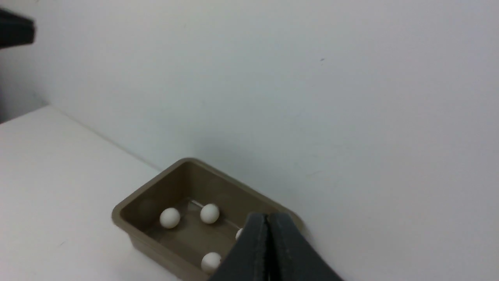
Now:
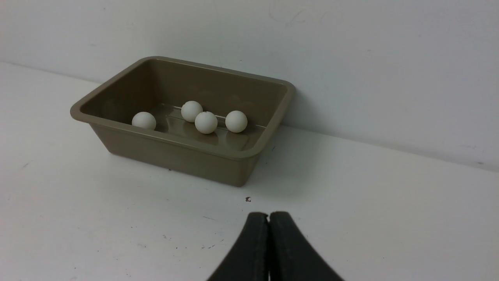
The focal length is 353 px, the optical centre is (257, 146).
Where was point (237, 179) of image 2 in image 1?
out of view
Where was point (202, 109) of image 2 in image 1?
[219, 214]
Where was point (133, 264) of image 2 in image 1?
out of view
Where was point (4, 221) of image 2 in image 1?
out of view
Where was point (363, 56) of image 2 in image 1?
[367, 220]
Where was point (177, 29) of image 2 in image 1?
[217, 146]
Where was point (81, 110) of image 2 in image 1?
[121, 214]
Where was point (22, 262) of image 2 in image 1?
out of view
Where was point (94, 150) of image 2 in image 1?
[123, 237]
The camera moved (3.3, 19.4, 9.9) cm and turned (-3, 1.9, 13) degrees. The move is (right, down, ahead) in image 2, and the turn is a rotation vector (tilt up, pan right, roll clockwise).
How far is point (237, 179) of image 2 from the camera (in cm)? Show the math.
Match in image 1: out of view, so can't triangulate
Depth by eye: about 52.3 cm
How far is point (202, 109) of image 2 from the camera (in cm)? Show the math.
Match in image 1: (219, 214)
Lens distortion: small
With the camera's turn undone = (219, 214) rotated by (3, -1.9, -13) degrees = (222, 203)
Shift in y = 203 - 109 = 94 px
Pixels from centre = 203 - 146 = 57 px
Depth = (focal length * move down - pixels from centre * move ahead) / shift = (353 * 19.4 - 57 * 9.9) / 94 = (6848.2 - 564.3) / 94 = 6283.9 / 94 = 66.8 cm
